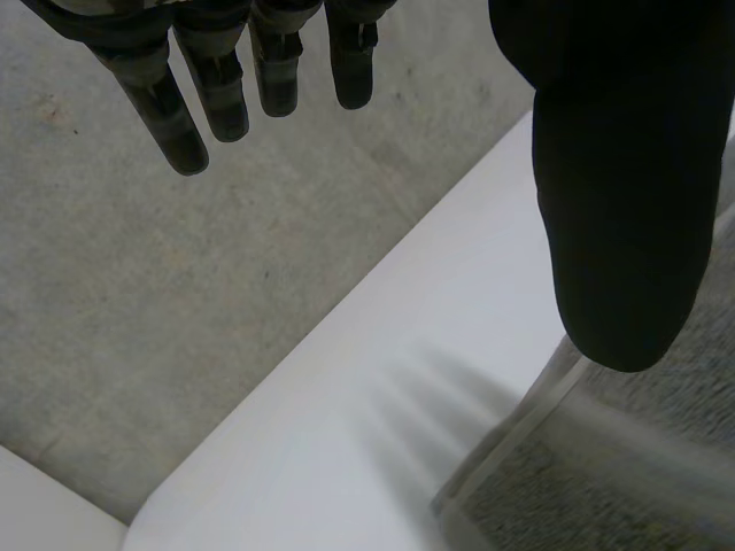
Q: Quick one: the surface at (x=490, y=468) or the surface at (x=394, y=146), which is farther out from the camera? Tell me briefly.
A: The surface at (x=394, y=146), by depth.
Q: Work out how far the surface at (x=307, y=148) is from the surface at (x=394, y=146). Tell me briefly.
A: They're about 12.6 centimeters apart.
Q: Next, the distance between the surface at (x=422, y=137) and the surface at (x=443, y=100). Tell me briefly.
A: My estimate is 6.4 centimeters.
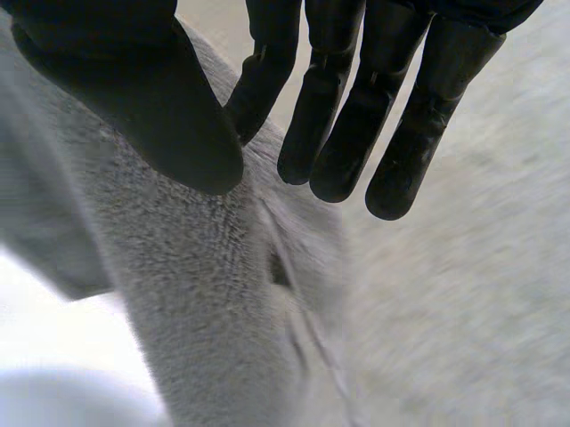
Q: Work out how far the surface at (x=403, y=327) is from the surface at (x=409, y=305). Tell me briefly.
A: They're about 3.7 centimeters apart.
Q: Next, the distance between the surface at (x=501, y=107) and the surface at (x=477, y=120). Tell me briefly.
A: My estimate is 4.4 centimeters.
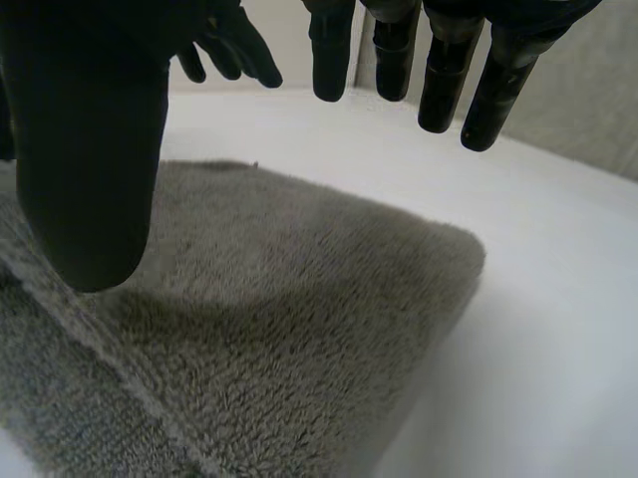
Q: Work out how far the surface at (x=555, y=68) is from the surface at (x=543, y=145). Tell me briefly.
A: They're about 11.7 centimeters apart.
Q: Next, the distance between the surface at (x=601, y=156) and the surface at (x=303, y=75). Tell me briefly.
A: My estimate is 55.2 centimeters.
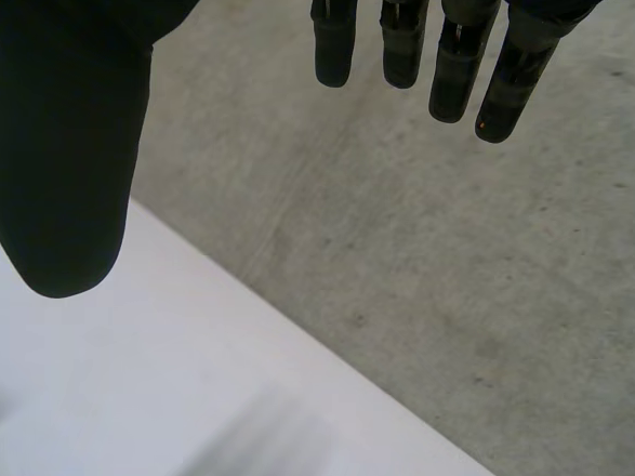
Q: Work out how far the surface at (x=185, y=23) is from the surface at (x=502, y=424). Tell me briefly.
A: They're about 85.0 centimeters apart.
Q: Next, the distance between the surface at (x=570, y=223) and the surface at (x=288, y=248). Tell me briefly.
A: My estimate is 42.6 centimeters.
